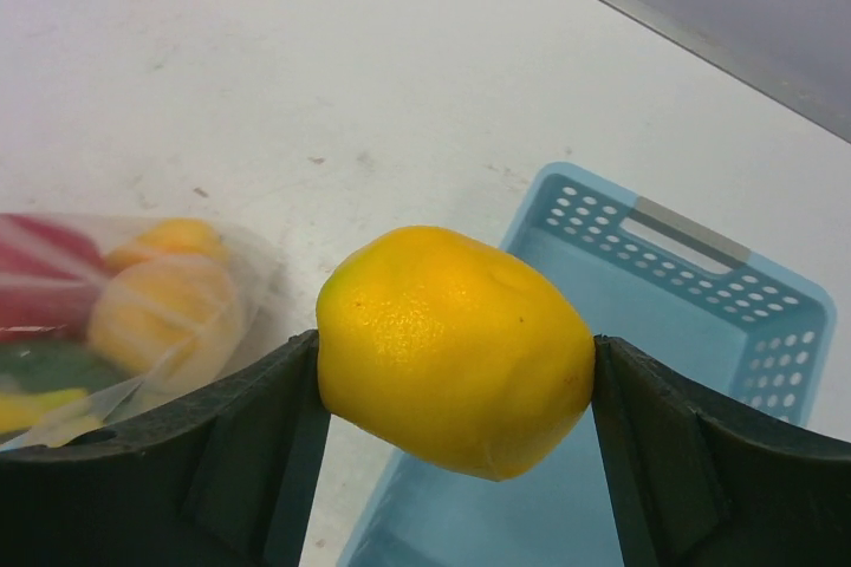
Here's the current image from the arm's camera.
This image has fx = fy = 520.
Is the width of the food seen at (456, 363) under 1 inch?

no

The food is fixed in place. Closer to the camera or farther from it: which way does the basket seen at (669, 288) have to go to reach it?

closer

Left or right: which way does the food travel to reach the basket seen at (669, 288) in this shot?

right

